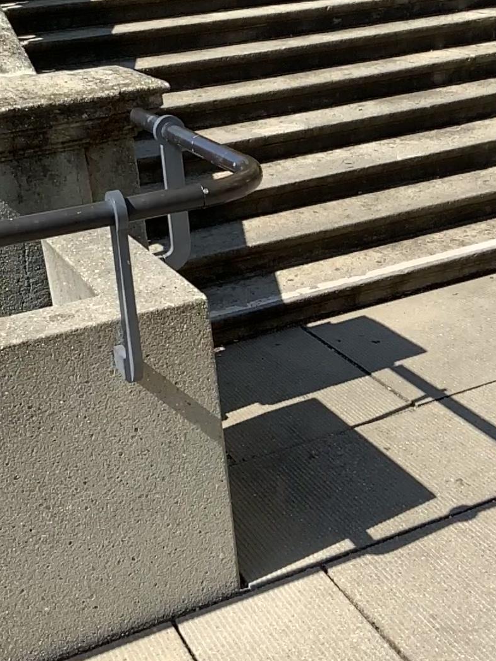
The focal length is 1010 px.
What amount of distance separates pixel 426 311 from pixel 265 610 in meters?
1.94

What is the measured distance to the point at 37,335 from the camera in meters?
2.09

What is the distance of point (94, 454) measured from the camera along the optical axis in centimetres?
221

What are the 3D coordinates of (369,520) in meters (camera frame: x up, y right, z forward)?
(-0.52, 0.33, 2.73)

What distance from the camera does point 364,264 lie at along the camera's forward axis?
449 cm

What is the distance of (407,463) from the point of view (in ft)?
9.81

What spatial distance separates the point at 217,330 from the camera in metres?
3.98

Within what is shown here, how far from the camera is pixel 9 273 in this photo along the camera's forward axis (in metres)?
3.01

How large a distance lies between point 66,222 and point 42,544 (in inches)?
29.1

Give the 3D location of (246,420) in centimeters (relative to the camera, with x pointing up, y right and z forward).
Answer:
(-30, 0, 337)

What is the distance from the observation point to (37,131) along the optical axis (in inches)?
109

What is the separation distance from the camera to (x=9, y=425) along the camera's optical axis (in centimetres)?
211

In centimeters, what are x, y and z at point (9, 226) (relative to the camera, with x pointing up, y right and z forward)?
(19, -43, 184)

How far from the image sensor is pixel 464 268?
4.49m
